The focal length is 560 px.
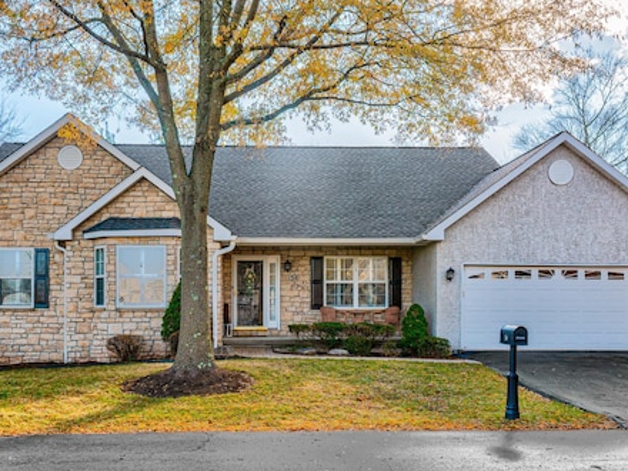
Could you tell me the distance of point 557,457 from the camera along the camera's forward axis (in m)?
5.78

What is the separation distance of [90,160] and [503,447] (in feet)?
38.5

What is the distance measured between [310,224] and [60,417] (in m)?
9.17

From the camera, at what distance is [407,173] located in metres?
18.5

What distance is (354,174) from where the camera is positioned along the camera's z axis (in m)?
18.4

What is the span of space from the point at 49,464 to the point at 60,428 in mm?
1561

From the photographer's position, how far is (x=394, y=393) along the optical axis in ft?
30.1

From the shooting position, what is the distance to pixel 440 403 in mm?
8434

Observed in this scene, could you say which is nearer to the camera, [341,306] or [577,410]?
[577,410]

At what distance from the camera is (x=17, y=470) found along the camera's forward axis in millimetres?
5219

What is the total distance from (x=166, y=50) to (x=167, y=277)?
538cm

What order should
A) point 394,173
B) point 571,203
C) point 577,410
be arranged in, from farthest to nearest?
point 394,173 → point 571,203 → point 577,410

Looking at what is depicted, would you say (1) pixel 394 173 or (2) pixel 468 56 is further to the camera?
(1) pixel 394 173

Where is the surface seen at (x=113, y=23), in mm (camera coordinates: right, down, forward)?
(-3564, -3755, 9988)

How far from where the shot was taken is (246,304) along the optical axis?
16142 mm

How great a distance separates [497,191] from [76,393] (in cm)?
1038

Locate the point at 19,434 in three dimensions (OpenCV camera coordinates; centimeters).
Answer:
(-357, 241, 657)

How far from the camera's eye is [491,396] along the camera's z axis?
8985mm

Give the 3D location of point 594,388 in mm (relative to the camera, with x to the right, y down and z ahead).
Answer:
(4837, 2655, 9709)

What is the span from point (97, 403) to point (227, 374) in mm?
2239

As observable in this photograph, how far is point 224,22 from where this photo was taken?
10098 mm

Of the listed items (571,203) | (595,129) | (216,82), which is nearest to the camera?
(216,82)

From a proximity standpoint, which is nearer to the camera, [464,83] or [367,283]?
[464,83]
